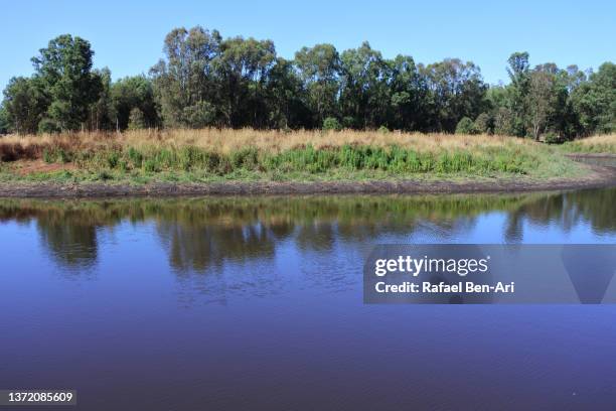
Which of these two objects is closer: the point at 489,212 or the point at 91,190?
the point at 489,212

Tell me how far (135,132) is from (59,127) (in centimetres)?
2196

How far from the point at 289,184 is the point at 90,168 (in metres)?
8.22

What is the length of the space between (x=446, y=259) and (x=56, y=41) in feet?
140

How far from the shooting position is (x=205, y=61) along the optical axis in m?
46.5

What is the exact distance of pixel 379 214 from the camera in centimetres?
1666

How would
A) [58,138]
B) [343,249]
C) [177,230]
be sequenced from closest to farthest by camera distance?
1. [343,249]
2. [177,230]
3. [58,138]

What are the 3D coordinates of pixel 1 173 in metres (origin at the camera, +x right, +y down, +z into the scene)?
(-12.38, -1.28, 22.89)

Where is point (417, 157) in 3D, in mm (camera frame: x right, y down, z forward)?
(5006, -2192, 25969)

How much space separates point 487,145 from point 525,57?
3798 cm

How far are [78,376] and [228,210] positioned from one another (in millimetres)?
11686

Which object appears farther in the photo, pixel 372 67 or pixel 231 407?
pixel 372 67

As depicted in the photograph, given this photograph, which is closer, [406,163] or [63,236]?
[63,236]

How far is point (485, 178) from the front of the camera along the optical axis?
967 inches

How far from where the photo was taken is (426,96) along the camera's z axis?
6022 cm

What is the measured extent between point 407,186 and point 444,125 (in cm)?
4248

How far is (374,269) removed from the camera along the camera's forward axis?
10242mm

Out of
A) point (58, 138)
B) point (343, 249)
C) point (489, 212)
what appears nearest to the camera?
point (343, 249)

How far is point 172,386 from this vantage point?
5777mm

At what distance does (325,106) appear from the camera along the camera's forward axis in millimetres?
52844

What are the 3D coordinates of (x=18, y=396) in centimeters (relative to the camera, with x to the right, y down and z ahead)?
(-285, 188, 557)

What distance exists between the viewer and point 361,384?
19.2 feet

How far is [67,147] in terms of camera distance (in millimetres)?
24359
